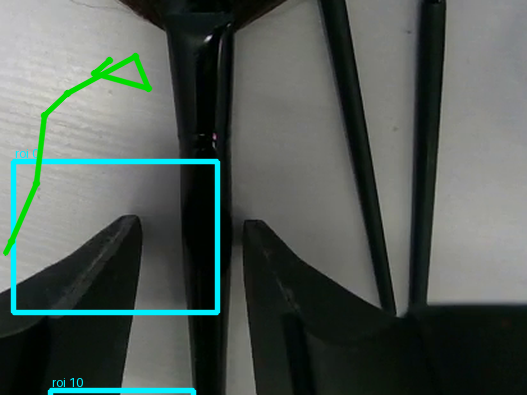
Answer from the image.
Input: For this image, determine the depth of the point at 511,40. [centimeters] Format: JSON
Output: {"answer_cm": 13.5}
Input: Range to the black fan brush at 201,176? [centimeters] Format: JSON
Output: {"answer_cm": 12.9}
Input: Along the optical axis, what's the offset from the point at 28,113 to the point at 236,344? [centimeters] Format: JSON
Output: {"answer_cm": 3.7}
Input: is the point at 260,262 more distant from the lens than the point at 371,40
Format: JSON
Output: {"answer": false}
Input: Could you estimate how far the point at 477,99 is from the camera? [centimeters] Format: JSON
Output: {"answer_cm": 14.0}
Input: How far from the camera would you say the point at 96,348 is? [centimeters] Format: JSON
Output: {"answer_cm": 9.5}
